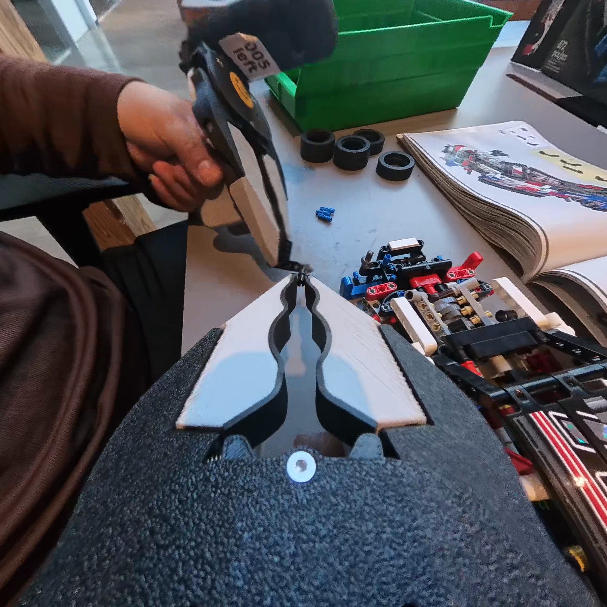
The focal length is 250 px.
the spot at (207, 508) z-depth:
46 millimeters.
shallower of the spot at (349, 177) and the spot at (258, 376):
The spot at (258, 376).
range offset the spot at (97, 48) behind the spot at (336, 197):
2584 millimeters.
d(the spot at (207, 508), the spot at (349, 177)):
333 millimeters.
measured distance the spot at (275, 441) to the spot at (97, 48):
4629 millimeters.
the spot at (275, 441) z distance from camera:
157 millimeters.
